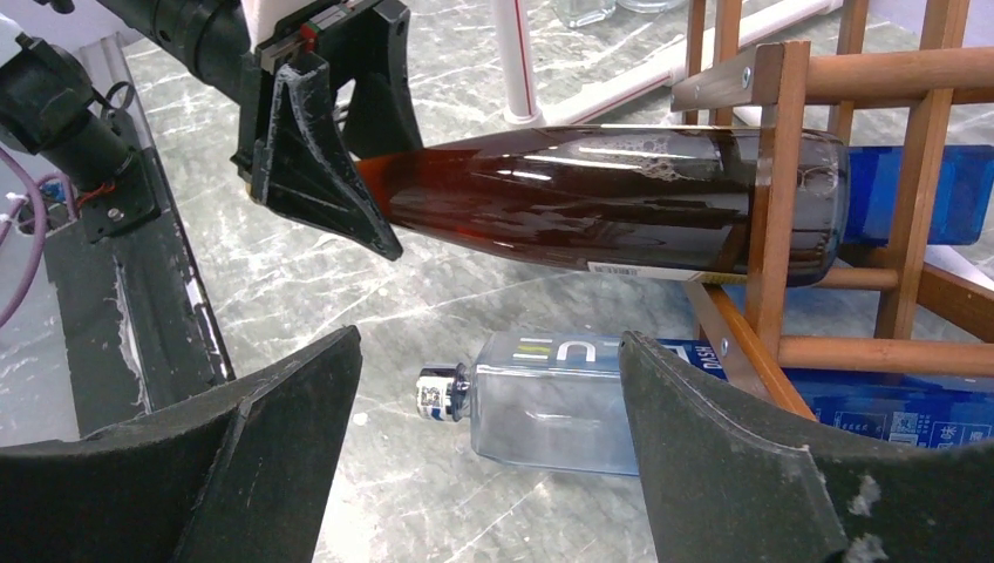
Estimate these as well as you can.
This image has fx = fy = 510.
Query: Suppose a toy car drives from the wine rack at x=930, y=79 straight to the photo's left side. Does it have to cross the middle of the photo?
Result: Yes
Query: Which side edge of the image does the dark wine bottle at x=608, y=198 fail to be nearer to than the blue bottle at x=958, y=216, left or right?
Result: Right
Query: If columns are counted from the image's right edge, is the blue bottle at x=958, y=216's column number minus the dark wine bottle at x=608, y=198's positive or negative?
Result: Negative
Query: Which of the image's two halves, right or left, should you print if you want the part of the wine rack at x=930, y=79 out of the print?
Result: Left
